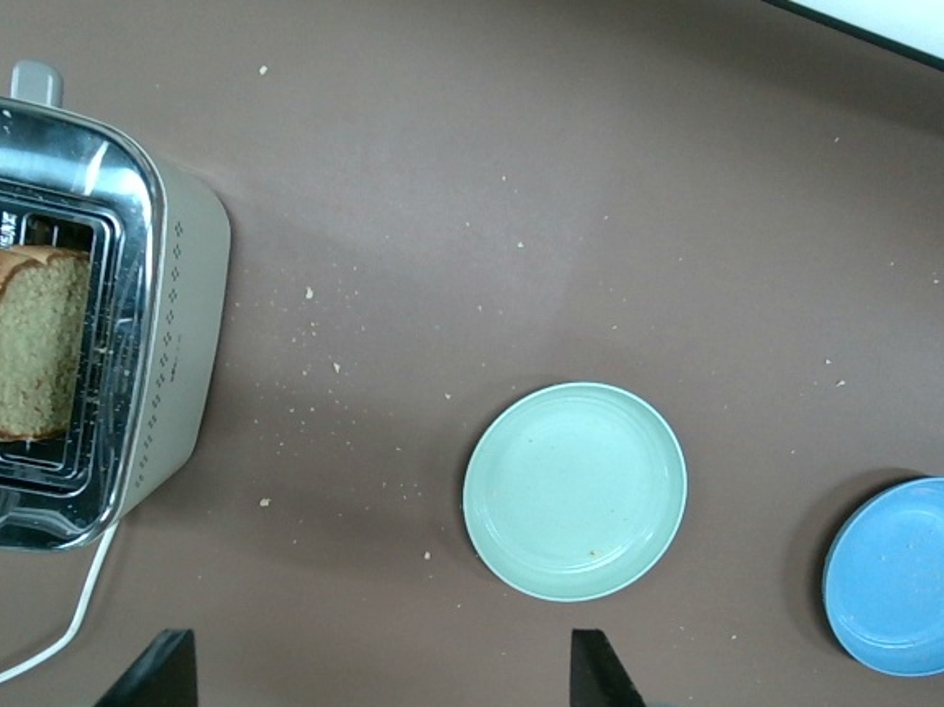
> How far would my fingertips travel in a straight line to get to the mint-green plate at <575, 490>?
43.0 centimeters
